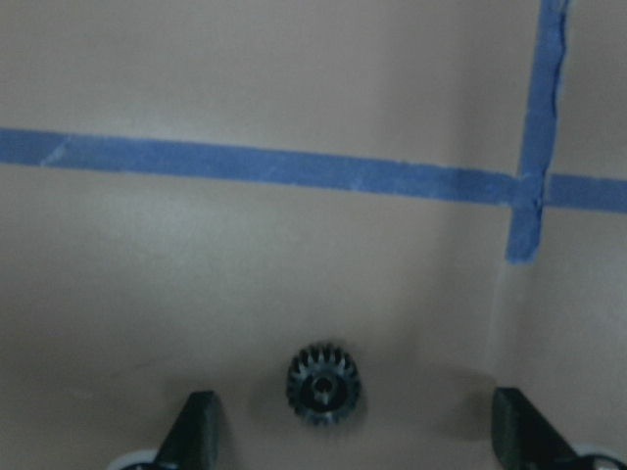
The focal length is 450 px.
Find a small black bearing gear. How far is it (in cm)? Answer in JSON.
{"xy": [323, 376], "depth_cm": 13.6}
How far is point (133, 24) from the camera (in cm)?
12.8
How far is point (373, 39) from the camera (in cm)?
13.0
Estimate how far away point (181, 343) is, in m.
0.139
